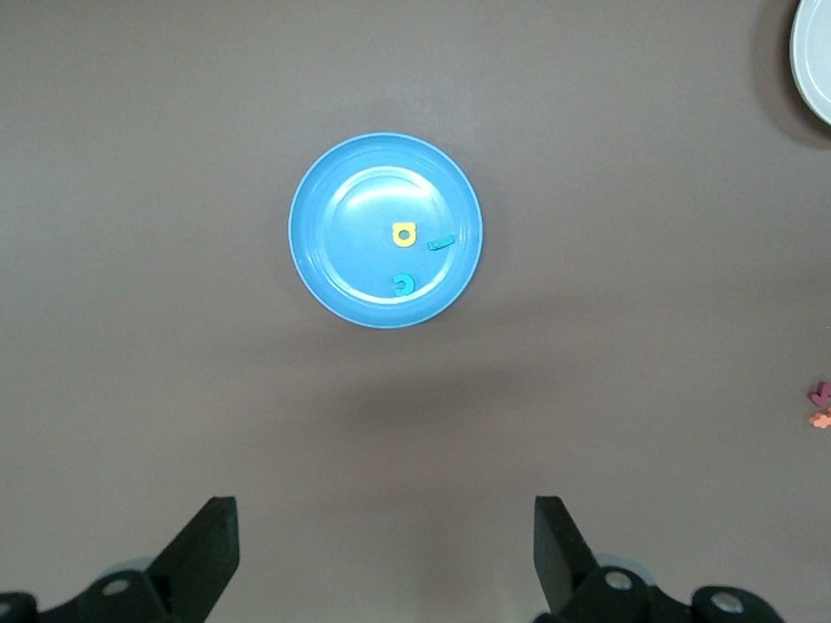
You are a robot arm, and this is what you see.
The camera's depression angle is 79 deg.
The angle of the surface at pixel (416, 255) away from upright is 90 deg.
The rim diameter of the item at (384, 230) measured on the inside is 18.7 centimetres.
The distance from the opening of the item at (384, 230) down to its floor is 1.5 centimetres.
